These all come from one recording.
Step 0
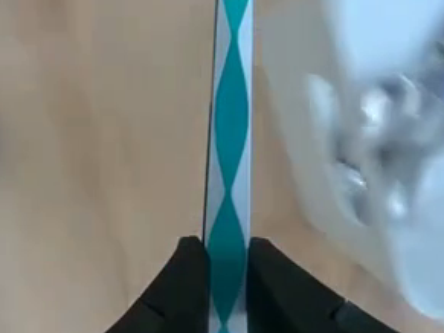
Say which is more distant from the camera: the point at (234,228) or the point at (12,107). point at (12,107)
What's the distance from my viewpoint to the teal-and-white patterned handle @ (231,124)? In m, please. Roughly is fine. 0.11
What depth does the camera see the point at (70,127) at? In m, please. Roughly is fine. 0.21
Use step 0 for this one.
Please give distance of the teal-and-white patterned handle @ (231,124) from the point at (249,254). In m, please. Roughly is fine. 0.03
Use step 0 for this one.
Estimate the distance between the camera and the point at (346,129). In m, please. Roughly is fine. 0.16
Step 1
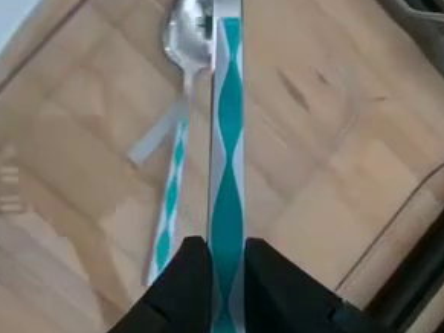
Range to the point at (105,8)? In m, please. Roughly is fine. 0.27
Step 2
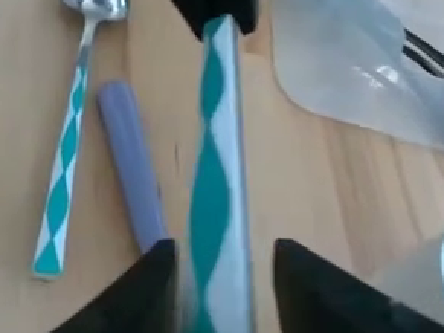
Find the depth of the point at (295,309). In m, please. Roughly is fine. 0.09
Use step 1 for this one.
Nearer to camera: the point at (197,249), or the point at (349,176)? point at (197,249)
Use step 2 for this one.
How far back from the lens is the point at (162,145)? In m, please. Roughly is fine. 0.24
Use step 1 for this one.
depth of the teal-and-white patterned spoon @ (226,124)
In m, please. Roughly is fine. 0.10
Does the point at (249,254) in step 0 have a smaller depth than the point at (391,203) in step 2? Yes.
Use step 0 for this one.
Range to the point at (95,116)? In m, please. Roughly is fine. 0.21
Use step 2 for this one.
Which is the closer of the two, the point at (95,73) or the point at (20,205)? point at (20,205)
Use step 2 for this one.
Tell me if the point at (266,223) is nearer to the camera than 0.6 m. Yes.
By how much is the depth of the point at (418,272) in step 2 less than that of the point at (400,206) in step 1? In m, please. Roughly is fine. 0.16
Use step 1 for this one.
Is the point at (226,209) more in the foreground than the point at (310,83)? Yes.
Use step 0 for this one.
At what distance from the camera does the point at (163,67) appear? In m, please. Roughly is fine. 0.22
